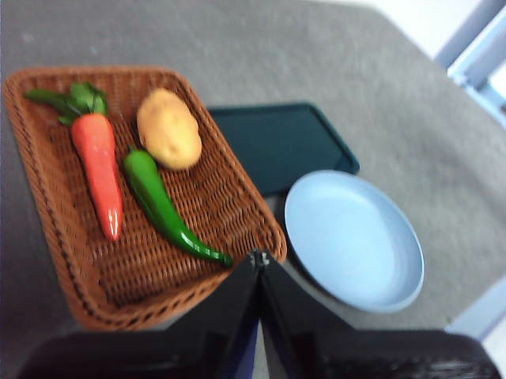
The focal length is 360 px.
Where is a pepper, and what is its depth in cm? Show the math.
Position in the image: (162, 207)
Endpoints: (125, 158), (205, 258)
Span in the image = √((205 - 125)² + (258 - 158)²) = 128 px
True span ≈ 13.4 cm
Depth = focal length · true span / span in the image = 360 · 13.4 / 128 = 37.7 cm
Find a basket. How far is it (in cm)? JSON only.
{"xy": [47, 197], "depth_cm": 30.1}
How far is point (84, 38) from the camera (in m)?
0.52
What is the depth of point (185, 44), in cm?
60.1
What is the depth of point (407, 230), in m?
0.51
